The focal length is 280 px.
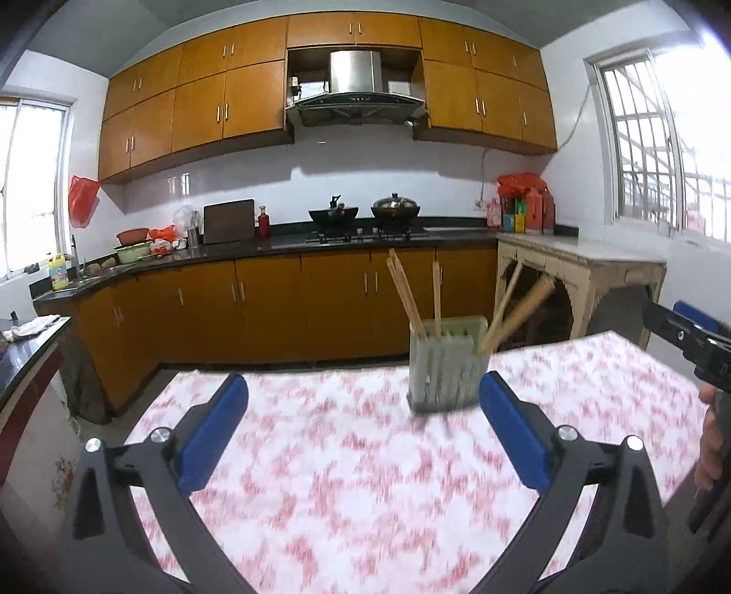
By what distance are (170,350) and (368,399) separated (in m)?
1.748

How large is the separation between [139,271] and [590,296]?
94.73 inches

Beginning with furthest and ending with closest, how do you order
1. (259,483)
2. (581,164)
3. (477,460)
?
(581,164) > (477,460) > (259,483)

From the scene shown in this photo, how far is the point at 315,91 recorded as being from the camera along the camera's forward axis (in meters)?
1.658

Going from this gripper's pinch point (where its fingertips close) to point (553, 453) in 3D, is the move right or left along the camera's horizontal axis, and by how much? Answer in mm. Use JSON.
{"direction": "right", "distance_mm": 57}

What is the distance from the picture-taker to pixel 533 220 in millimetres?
1748

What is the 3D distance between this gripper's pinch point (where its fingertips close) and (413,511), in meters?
0.261

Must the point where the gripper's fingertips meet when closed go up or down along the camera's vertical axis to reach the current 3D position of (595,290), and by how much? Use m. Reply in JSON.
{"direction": "up", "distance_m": 0.066}

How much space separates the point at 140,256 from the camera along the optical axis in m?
1.609

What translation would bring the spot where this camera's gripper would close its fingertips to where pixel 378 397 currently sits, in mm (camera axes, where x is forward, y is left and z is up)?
(355, -25, -144)

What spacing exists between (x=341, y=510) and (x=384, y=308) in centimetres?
138.8

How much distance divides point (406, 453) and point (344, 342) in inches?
52.59

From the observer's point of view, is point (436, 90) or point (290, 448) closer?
point (290, 448)

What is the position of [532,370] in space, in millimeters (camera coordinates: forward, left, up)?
(520, -365, -158)

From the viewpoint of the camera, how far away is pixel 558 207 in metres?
1.767

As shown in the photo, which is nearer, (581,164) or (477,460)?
(477,460)

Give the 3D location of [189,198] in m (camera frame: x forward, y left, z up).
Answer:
(1.804, 1.382, 0.788)

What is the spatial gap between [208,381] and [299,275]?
1.046 metres

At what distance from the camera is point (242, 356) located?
164.3 centimetres

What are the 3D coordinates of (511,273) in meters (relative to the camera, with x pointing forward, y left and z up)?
(1.533, -0.888, 0.151)

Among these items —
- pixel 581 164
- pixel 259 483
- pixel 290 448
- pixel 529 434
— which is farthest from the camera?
pixel 581 164

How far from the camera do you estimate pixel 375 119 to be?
5.575 ft

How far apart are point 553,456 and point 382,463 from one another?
335 millimetres

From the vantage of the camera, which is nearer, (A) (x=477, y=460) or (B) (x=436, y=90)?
(A) (x=477, y=460)

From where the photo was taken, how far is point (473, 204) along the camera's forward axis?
204.7 cm

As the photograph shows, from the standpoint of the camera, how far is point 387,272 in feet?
5.134

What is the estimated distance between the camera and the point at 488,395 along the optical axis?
0.356 ft
